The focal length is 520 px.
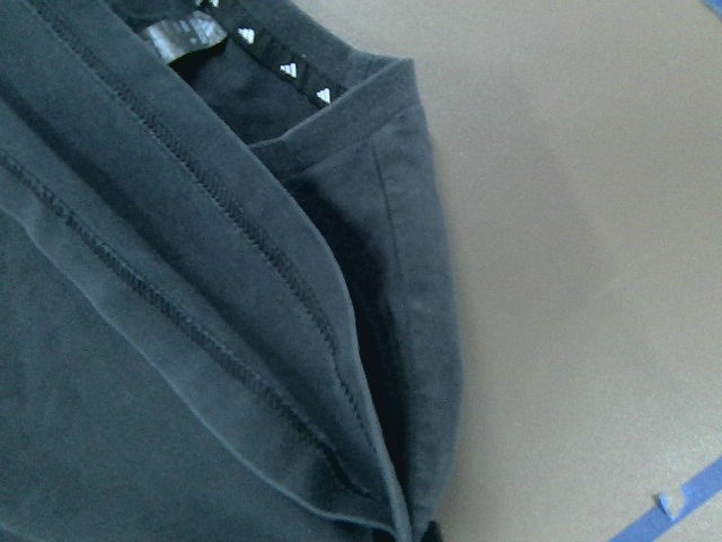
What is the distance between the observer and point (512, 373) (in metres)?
0.195

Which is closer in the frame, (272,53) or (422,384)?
(422,384)

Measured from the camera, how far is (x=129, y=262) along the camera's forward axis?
0.596 feet

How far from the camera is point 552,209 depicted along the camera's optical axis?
19.4 centimetres

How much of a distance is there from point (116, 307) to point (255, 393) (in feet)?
0.194

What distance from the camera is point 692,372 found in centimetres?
19.3

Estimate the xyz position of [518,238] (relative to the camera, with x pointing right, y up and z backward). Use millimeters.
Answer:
(58, 11, -195)

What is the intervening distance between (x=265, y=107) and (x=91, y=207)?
0.072 m

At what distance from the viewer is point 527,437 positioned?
0.195 meters

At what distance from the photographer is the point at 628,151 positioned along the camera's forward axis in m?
0.193

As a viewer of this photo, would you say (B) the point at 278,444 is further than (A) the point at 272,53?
No

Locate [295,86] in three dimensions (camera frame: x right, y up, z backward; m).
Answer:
(-0.026, 0.069, -0.198)

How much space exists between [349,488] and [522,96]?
153 mm

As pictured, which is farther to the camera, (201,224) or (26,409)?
(26,409)

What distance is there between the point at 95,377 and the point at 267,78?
0.131 metres

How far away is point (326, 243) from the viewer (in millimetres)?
192

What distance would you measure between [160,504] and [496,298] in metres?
0.145

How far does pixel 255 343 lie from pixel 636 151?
0.507 feet

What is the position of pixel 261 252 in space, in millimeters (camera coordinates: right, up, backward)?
(-34, 6, -177)

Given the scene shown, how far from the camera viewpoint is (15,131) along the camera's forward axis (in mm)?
186

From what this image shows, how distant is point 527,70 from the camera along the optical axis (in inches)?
7.62
